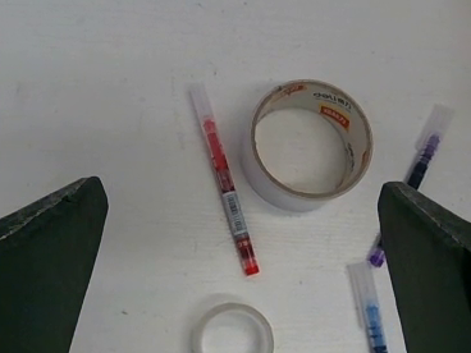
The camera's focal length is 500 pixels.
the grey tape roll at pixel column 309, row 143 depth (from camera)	37.7 centimetres.
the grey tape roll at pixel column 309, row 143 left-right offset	Right by 4.2 centimetres.
